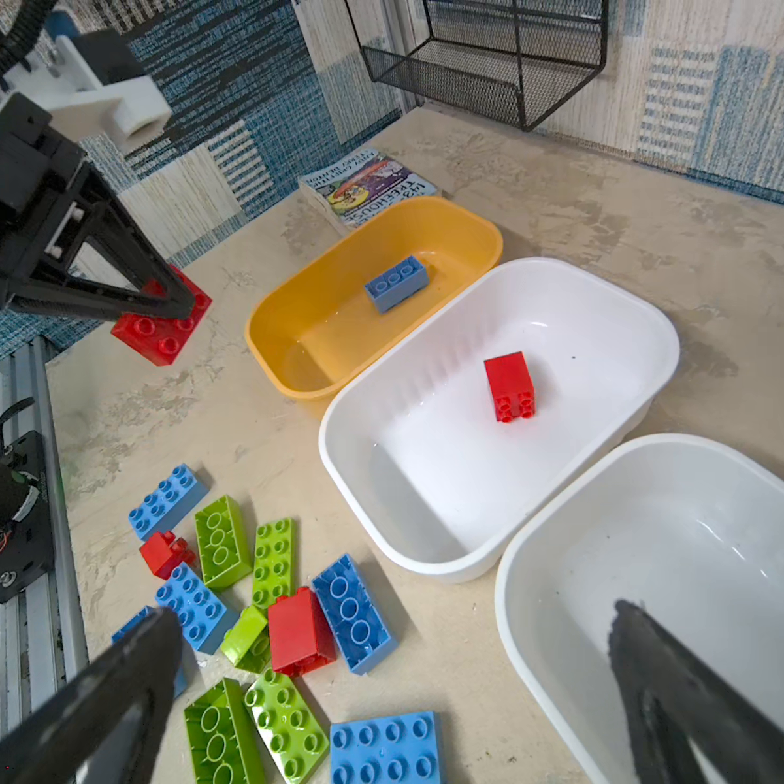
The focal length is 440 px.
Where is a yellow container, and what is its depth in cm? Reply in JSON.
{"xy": [317, 330], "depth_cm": 49.3}
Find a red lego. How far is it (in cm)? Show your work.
Position in the image: (304, 649)
Endpoints: (271, 643), (326, 620)
Size in the image = √((326 − 271)² + (643 − 620)²) = 60 px
Actual size ≈ 3.7 cm
Depth = focal length × actual size / size in the image = 440 × 3.7 / 60 = 27.1 cm
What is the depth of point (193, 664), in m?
0.33
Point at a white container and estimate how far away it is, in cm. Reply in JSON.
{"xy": [443, 477], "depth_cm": 35.3}
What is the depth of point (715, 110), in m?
0.45
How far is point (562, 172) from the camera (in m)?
0.54
